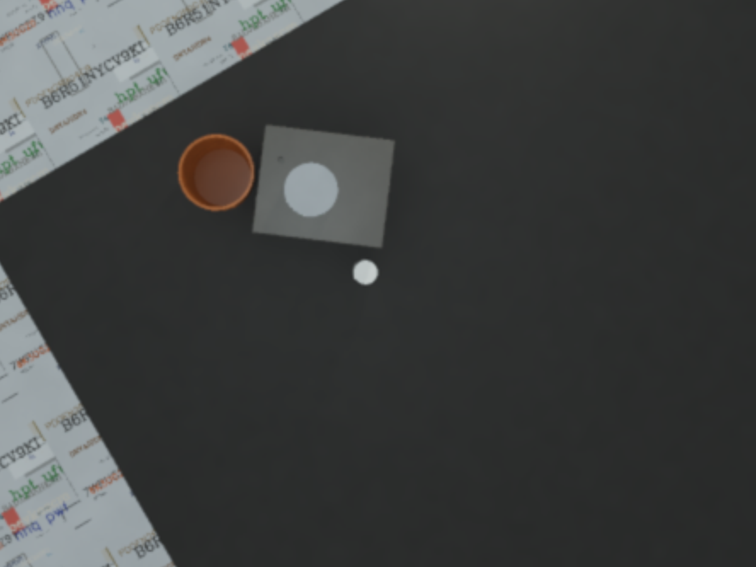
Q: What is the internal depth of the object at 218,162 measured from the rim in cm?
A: Approx. 6.5 cm
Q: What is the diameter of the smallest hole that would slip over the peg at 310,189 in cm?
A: Approx. 4.5 cm
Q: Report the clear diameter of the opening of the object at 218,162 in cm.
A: Approx. 6.2 cm
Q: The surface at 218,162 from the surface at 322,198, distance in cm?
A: Approx. 14.3 cm
